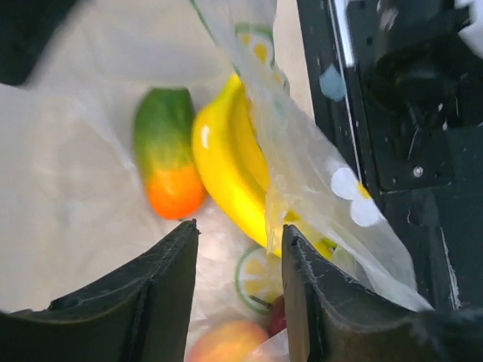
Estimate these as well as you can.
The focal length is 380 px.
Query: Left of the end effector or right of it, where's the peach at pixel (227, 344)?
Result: left
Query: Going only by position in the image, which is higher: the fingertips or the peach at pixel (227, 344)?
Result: the fingertips
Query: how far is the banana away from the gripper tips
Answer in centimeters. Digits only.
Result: 14.1
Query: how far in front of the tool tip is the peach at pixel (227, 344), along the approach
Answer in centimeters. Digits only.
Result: 1.0
